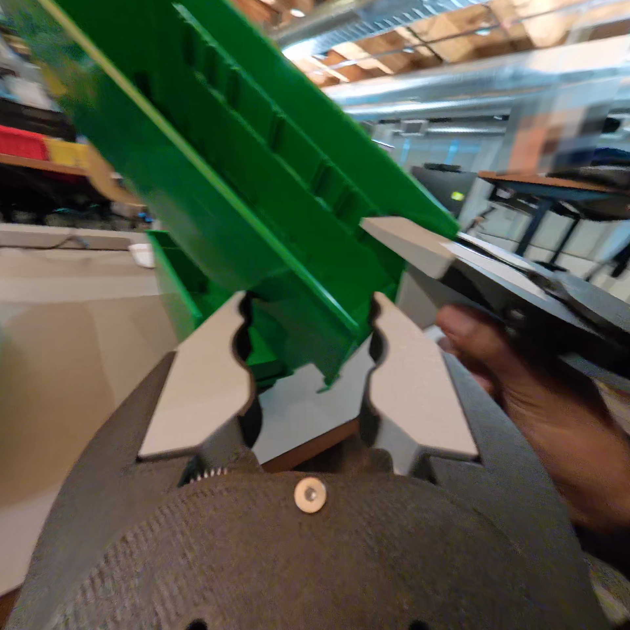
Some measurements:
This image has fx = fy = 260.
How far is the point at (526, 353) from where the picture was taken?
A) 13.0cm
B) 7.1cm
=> A
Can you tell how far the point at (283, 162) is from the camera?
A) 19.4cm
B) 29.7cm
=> A
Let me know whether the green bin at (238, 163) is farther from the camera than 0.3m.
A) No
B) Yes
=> A
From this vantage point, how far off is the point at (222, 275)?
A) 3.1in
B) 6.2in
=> B
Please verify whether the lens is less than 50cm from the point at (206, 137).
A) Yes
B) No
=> A
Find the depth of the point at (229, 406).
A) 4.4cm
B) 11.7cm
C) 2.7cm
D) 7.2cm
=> D
